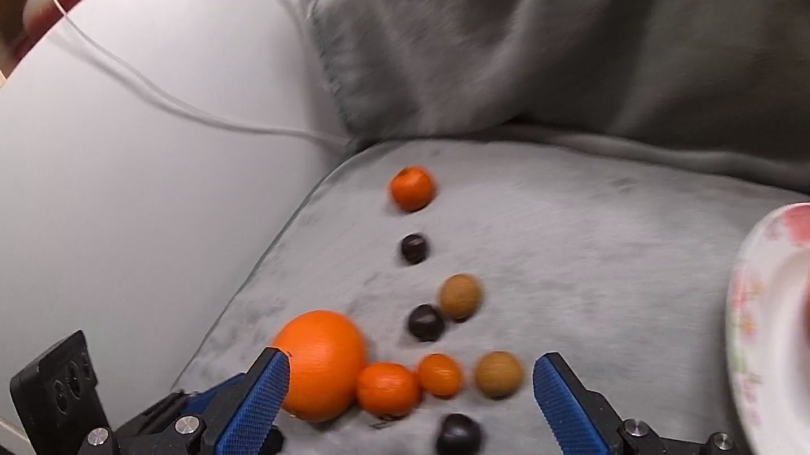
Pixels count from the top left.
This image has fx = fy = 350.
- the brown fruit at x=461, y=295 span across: 3 centimeters
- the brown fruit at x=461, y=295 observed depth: 21 centimeters
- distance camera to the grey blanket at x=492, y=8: 20 centimeters
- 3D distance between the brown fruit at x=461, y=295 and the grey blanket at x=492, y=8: 21 centimeters
